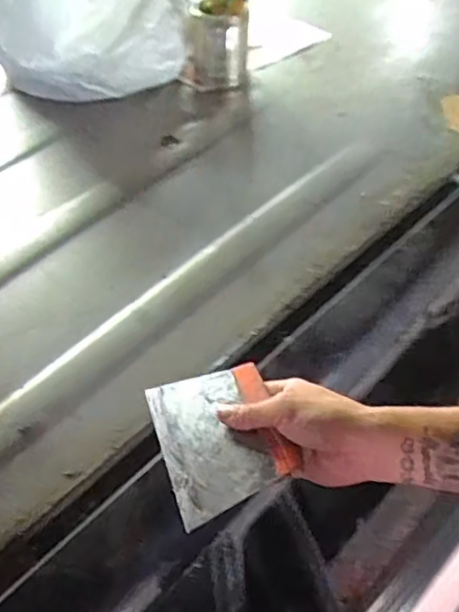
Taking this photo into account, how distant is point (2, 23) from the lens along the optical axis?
2.789 feet

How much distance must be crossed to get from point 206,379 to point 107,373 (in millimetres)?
150

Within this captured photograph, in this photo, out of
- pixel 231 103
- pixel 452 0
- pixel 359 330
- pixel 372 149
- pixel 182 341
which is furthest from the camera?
pixel 452 0

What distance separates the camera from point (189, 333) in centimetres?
67.6

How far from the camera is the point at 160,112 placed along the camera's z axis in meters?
0.971

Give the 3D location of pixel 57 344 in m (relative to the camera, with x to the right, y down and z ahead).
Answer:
(-0.199, 0.044, 0.661)

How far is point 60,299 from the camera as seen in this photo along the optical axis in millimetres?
699

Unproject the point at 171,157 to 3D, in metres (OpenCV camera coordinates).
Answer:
(-0.086, -0.213, 0.868)

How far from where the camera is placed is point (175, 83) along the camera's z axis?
0.998 metres

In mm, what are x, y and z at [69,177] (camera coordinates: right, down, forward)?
(-237, -189, 865)

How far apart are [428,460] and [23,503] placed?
1.201 ft

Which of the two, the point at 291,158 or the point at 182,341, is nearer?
the point at 182,341

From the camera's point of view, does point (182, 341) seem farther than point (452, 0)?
No

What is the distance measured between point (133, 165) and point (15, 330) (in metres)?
0.337

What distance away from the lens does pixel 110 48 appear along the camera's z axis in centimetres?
86.9

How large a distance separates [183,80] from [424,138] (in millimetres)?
391

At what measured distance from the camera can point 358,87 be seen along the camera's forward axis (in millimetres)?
1034

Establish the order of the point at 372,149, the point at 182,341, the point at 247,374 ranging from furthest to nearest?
the point at 372,149 > the point at 182,341 > the point at 247,374

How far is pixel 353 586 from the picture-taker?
127.3cm

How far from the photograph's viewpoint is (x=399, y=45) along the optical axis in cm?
116.5

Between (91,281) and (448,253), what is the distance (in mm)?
475

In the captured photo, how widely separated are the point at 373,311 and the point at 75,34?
556 millimetres

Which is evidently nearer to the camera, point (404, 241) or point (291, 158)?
point (404, 241)
